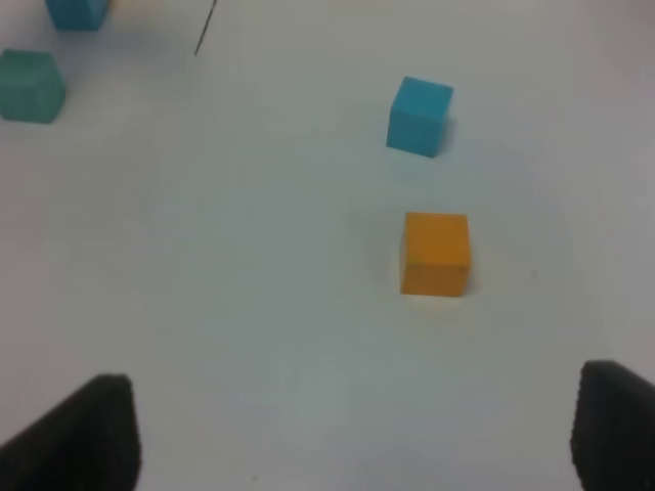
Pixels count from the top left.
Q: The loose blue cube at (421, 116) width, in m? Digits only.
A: 0.042
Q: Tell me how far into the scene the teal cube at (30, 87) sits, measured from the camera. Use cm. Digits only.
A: 48.2
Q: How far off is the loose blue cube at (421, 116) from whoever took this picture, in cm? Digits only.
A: 46.8
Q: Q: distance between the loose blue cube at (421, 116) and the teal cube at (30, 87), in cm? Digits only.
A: 29.9
